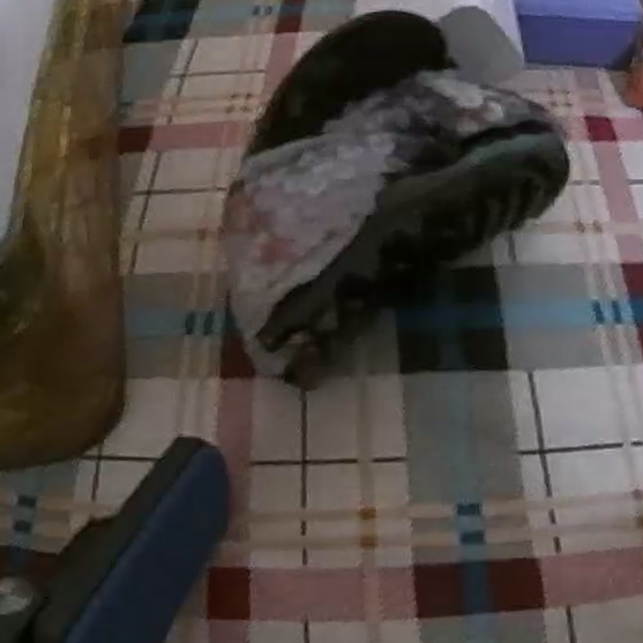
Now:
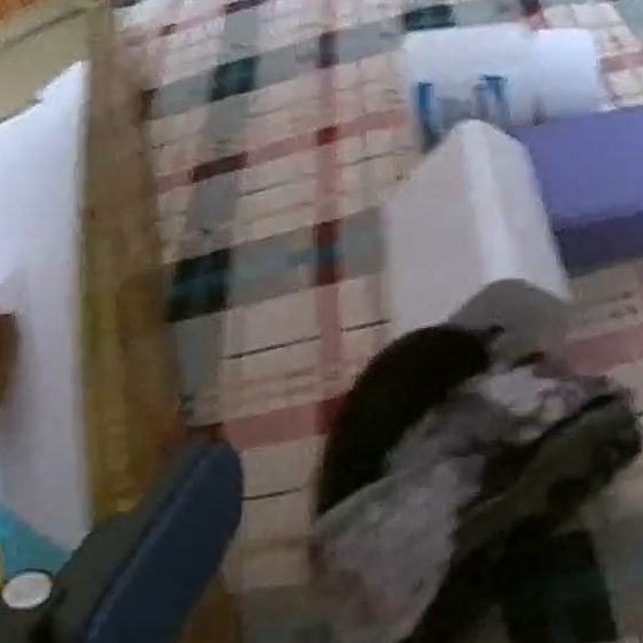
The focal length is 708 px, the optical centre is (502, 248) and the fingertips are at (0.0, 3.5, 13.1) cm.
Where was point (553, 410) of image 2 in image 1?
[494, 112]
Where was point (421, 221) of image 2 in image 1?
out of view
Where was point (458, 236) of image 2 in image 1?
out of view
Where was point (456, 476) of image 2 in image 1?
[391, 147]
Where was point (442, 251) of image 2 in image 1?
out of view
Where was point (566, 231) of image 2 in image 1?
[526, 16]
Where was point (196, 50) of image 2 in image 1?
out of view
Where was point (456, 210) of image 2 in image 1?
out of view
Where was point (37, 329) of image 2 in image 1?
out of view
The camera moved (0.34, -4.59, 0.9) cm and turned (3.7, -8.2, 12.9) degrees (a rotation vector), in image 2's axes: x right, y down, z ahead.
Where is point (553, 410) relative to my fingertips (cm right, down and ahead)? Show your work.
Same point in image 1: (494, 112)
Lens distortion: small
With the camera's turn undone = (494, 112) rotated by (-3.7, 8.2, -12.9) degrees = (570, 152)
Disparity in y = 152 − 410 = -258 px
Pixels from centre = 152 − 248 = -96 px
Depth = (focal length × move down − pixels from centre × move ahead) ÷ disparity = (708 × (-4.59) − (-96) × 0.9) ÷ (-258) = (-3249.72 − (-86.4)) ÷ (-258) = -3163.32 ÷ (-258) = 12.3 cm
Right of the camera = (x − centre x) × depth ÷ focal length = (553 − 502) × 12.3 ÷ 708 = 0.9 cm
Down from the camera = (y − centre y) × depth ÷ focal length = (410 − 248) × 12.3 ÷ 708 = 2.8 cm
Offset = (right, down, depth) − fingertips = (0.9, 2.8, 12.3) − (0.0, 3.5, 13.1) = (0.9, -0.7, -0.8) cm
Would the fingertips close on that exact spot? yes
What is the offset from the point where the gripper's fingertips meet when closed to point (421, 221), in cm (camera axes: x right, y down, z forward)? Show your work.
Same point in image 1: out of view, so can't triangulate
Depth ≈ 16.2 cm
Right of the camera = (x − centre x) × depth ÷ focal length = (421 − 502) × 16.2 ÷ 708 = -1.9 cm
Down from the camera = (y − centre y) × depth ÷ focal length = (221 − 248) × 16.2 ÷ 708 = -0.6 cm
Offset = (right, down, depth) − fingertips = (-1.9, -0.6, 16.2) − (0.0, 3.5, 13.1) = (-1.9, -4.1, 3.1) cm
Would the fingertips close on that exact spot? no
